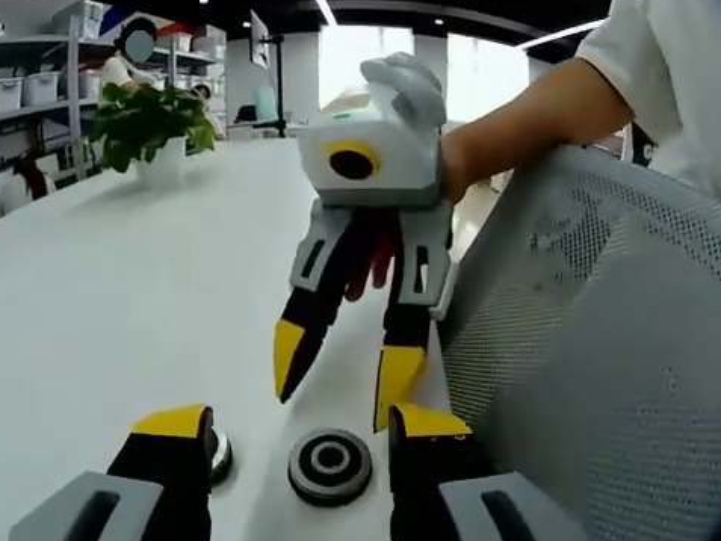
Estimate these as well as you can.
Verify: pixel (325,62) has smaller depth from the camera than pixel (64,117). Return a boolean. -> false
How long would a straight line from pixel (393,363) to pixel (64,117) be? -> around 311.9cm
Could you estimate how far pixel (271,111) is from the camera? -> around 189.4cm
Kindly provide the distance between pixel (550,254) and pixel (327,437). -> around 19.4cm
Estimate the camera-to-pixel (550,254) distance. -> around 20.8cm
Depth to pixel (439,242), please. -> around 17.2cm
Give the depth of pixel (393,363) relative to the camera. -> around 15.7cm
